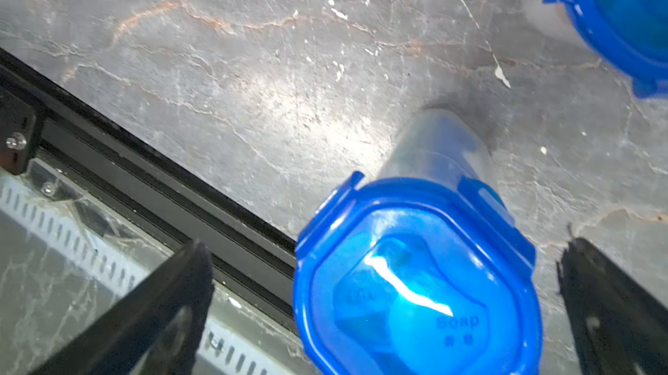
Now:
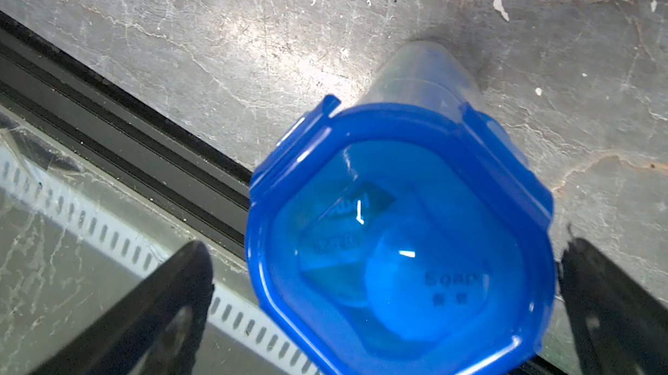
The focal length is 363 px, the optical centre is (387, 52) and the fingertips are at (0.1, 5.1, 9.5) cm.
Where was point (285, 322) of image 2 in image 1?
[326, 366]
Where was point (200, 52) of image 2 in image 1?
[241, 125]
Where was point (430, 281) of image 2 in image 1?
[442, 325]
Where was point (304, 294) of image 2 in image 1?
[341, 340]
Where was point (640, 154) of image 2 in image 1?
[646, 207]
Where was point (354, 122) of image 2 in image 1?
[375, 194]
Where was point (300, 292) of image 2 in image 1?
[337, 338]
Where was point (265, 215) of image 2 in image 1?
[307, 272]
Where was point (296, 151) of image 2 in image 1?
[330, 218]
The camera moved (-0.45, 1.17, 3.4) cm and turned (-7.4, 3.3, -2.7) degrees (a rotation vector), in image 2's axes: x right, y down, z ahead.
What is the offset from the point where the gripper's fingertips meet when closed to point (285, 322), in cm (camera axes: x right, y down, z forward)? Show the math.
In image 1: (326, 366)
Lens distortion: small, but non-square pixels can throw off triangulation
Depth ≈ 9.3 cm
Right of the camera ≈ -2.6 cm
Down from the camera ≈ 6.5 cm
From the fingertips = (right, down, depth) - fingertips = (-2.6, 6.5, 9.3) - (0.1, 5.1, 9.5) = (-2.7, 1.4, -0.2) cm
Between the fingers? maybe
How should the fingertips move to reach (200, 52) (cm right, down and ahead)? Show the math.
In image 1: (241, 125)
Lens distortion: small, but non-square pixels can throw off triangulation
Depth ≈ 26.1 cm
Right of the camera = (x - centre x) × depth / focal length = (200 - 387) × 26.1 / 363 = -13.4 cm
Down from the camera = (y - centre y) × depth / focal length = (52 - 52) × 26.1 / 363 = 0.0 cm
From the fingertips = (right, down, depth) - fingertips = (-13.4, 0.0, 26.1) - (0.1, 5.1, 9.5) = (-13.5, -5.1, 16.6) cm
Between the fingers? no
